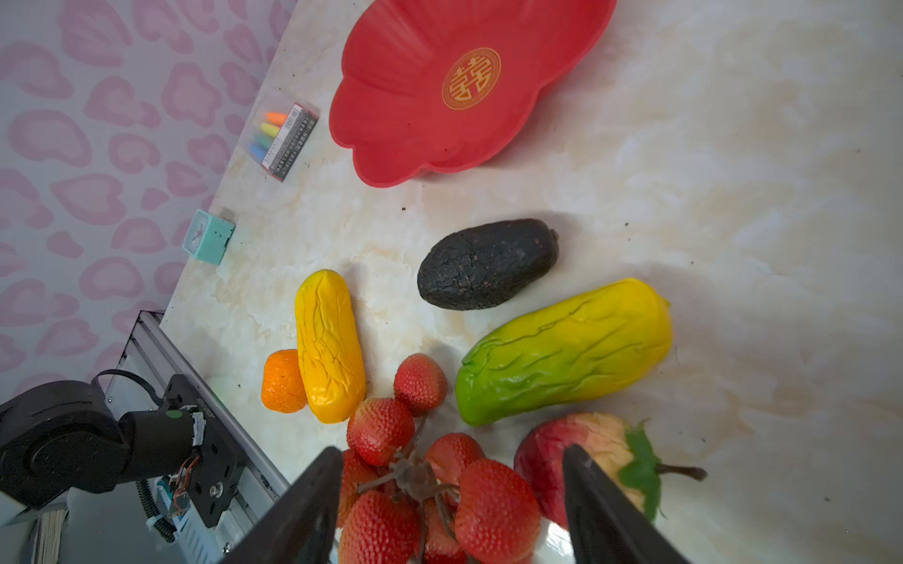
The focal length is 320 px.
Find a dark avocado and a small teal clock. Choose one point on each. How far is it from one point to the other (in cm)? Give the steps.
Dark avocado: at (481, 265), depth ≈ 18.9 cm
Small teal clock: at (208, 233), depth ≈ 43.2 cm
Difference in the image plane ≈ 35.2 cm
Depth difference = 43.2 − 18.9 = 24.3 cm
Total distance = √(difference in the image plane² + depth difference²) = √(35.2² + 24.3²) = 42.8 cm
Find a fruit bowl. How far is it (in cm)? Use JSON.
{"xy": [449, 67], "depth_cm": 30.7}
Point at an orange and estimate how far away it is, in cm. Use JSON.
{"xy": [283, 396], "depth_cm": 26.1}
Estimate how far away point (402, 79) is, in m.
0.324
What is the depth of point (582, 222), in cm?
21.0
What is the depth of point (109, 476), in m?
0.279
